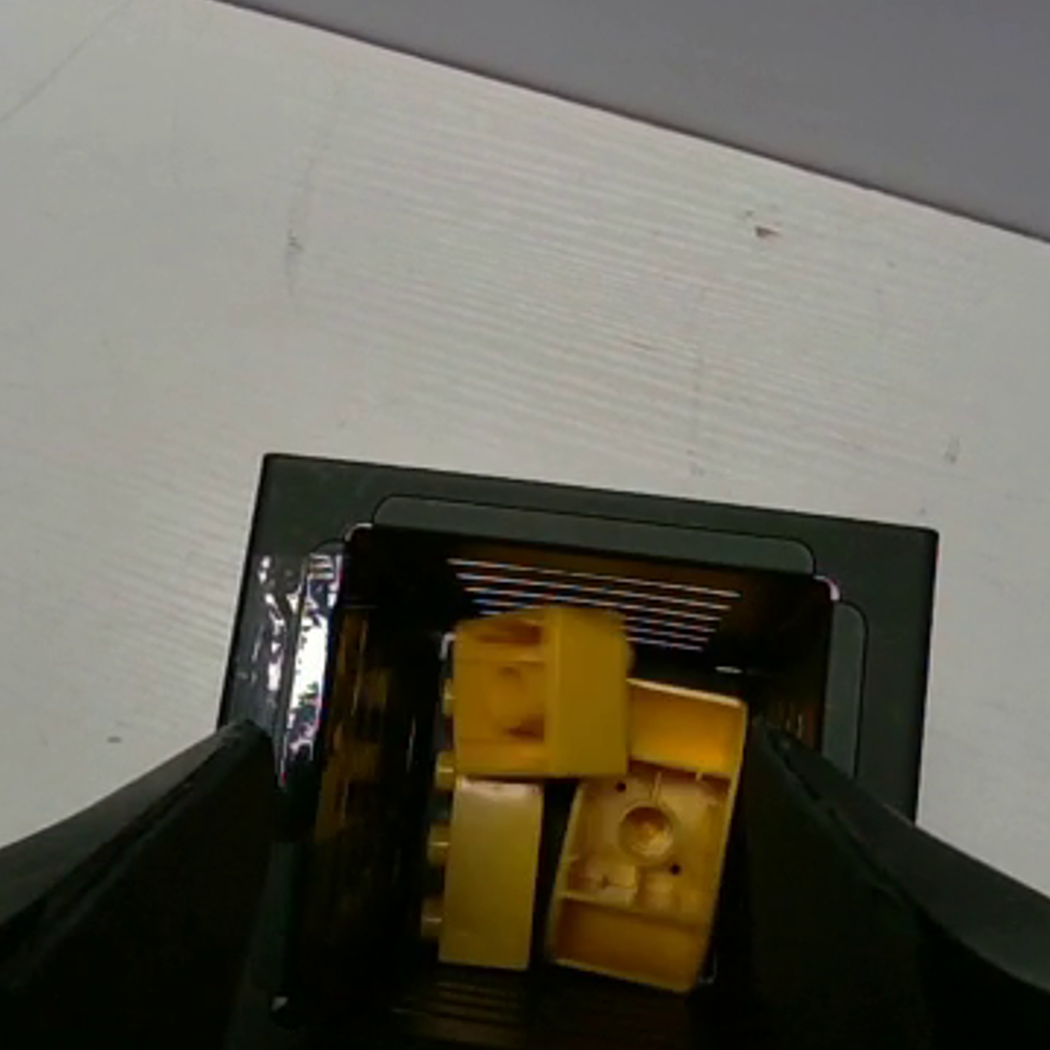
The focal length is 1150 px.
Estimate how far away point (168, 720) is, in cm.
30.6
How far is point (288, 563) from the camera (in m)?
0.179
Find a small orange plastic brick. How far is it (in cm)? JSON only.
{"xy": [539, 674], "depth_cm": 21.7}
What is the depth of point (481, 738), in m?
0.218
